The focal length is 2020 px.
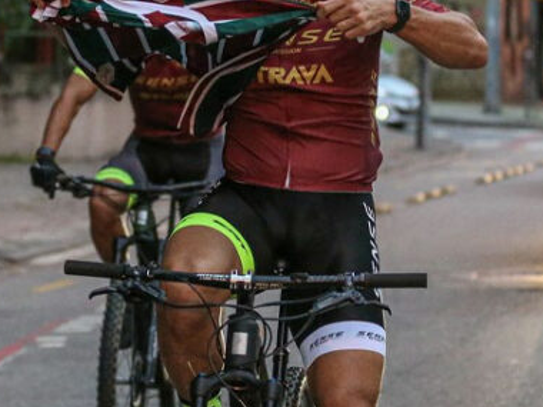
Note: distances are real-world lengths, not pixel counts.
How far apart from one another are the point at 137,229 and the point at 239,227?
2747mm

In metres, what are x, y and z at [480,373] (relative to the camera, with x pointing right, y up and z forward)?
(0.97, -0.79, 9.42)

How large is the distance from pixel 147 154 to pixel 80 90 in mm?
481

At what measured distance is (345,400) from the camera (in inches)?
192

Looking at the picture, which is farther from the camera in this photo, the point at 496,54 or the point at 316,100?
the point at 496,54

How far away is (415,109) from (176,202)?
29.5 meters

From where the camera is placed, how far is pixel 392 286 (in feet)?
15.5

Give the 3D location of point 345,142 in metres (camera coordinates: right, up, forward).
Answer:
(0.19, 0.16, 5.17)

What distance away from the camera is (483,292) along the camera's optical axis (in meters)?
12.7

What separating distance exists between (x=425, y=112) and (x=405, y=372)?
2071 centimetres

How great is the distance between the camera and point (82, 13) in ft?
16.4

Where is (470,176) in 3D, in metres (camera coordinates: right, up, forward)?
(2.45, 0.33, 24.85)

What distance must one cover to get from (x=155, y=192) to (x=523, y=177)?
1749 centimetres

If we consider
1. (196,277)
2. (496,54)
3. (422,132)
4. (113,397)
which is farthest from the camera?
(496,54)

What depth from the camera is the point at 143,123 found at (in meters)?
8.05

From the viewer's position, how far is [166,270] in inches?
187

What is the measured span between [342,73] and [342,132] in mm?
153

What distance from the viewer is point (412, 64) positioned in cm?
5123

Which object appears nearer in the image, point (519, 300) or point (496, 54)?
point (519, 300)

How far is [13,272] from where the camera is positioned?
14.5 m

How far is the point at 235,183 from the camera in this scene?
520cm

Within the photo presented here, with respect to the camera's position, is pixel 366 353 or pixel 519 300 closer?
pixel 366 353

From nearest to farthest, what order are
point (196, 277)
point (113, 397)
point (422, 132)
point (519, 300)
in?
point (196, 277), point (113, 397), point (519, 300), point (422, 132)
